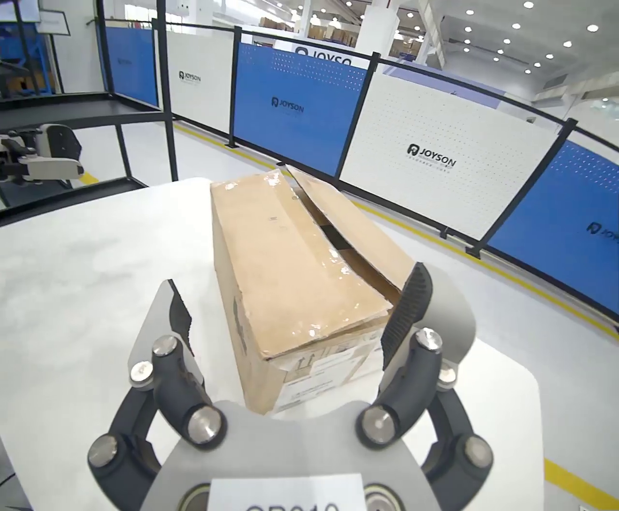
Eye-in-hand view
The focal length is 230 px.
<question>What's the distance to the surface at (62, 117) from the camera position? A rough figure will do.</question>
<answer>approx. 51 centimetres</answer>
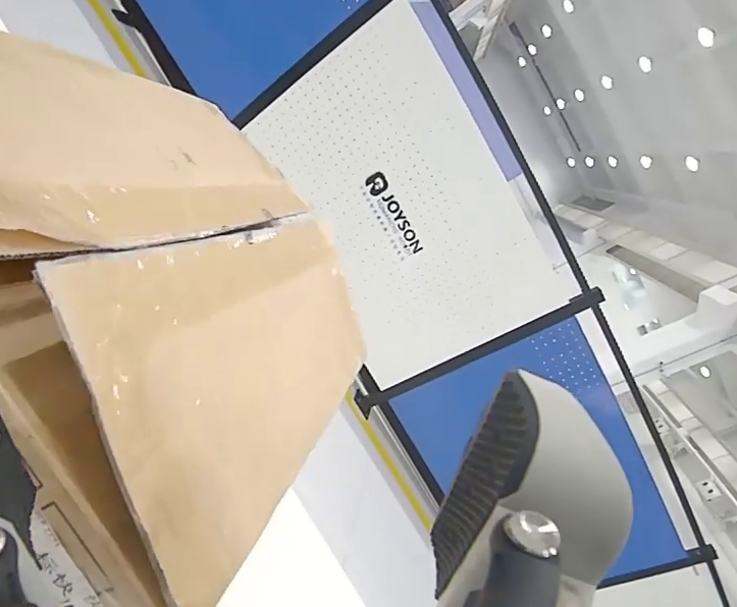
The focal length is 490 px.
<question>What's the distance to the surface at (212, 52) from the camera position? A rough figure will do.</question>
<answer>approx. 229 centimetres</answer>
